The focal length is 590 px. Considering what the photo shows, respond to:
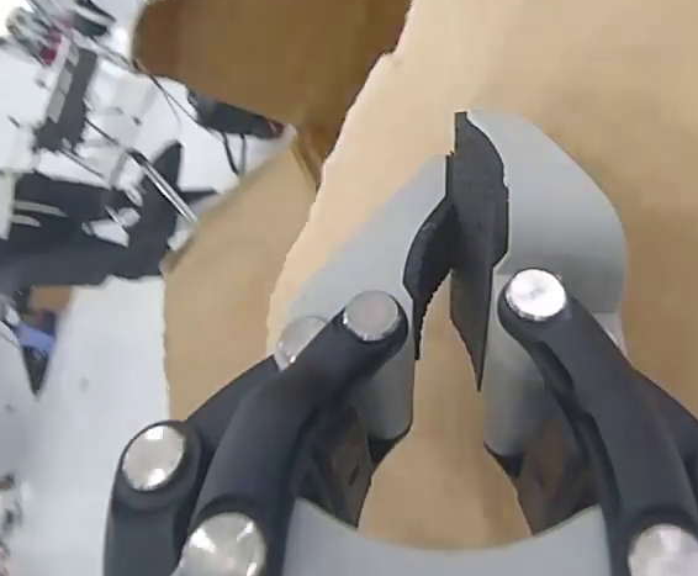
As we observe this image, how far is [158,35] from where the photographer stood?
32.8 cm

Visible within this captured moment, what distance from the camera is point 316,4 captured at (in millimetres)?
333

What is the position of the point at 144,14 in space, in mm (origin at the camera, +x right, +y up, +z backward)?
(-113, 146, -319)

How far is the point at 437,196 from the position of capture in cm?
11.3

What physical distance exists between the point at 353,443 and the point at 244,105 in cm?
31.1

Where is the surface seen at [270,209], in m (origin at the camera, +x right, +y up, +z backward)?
(-0.046, 0.044, -0.348)

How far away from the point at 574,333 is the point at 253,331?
0.234m

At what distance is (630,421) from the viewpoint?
70 millimetres

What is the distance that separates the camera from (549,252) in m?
0.092

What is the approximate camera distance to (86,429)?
13.436 ft

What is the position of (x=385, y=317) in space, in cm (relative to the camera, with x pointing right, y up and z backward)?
(0.5, -0.4, -8.7)

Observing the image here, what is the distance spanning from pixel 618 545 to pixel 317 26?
13.22 inches

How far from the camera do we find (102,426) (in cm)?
384.9

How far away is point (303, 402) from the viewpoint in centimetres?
8.0

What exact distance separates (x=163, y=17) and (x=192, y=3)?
18 mm

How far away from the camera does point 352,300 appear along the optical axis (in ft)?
0.294
